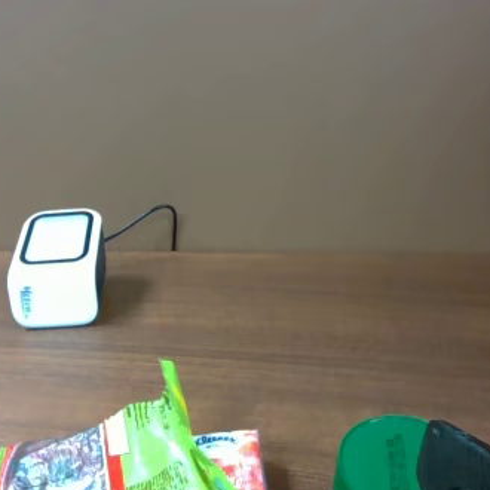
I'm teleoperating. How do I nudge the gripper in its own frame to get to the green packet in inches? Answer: left by 1.5 in, down by 5.9 in, forward by 4.9 in
